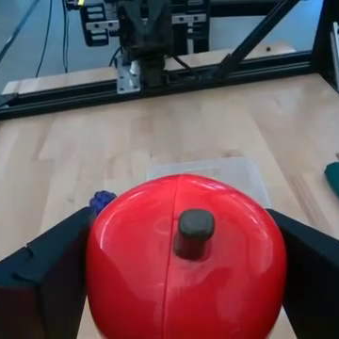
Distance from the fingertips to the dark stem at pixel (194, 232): 2 in.
